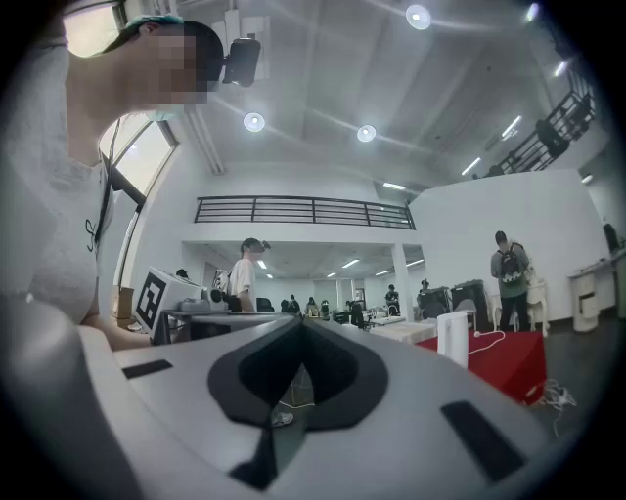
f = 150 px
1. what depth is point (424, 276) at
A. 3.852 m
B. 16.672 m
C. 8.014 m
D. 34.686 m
A
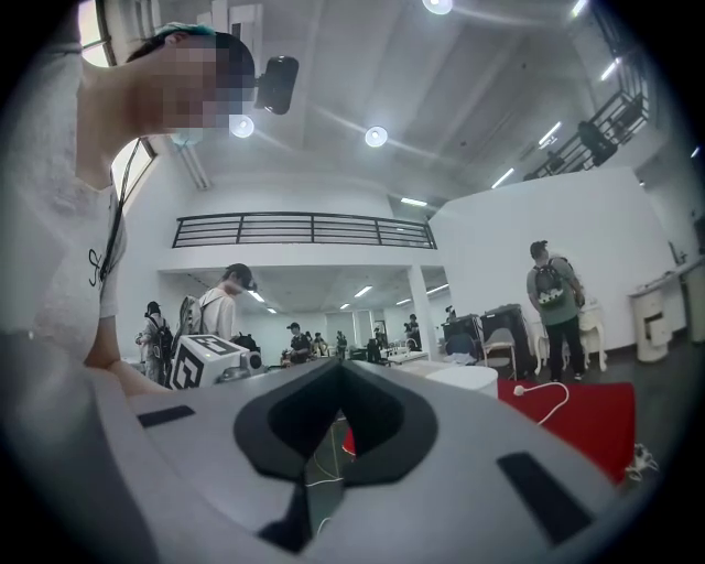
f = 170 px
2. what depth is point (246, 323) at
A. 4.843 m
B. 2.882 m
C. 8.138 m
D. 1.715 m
A
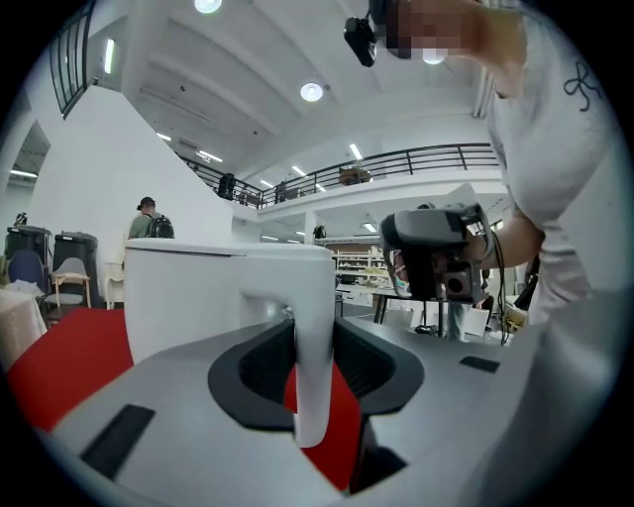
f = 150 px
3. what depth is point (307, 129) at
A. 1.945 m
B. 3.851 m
B
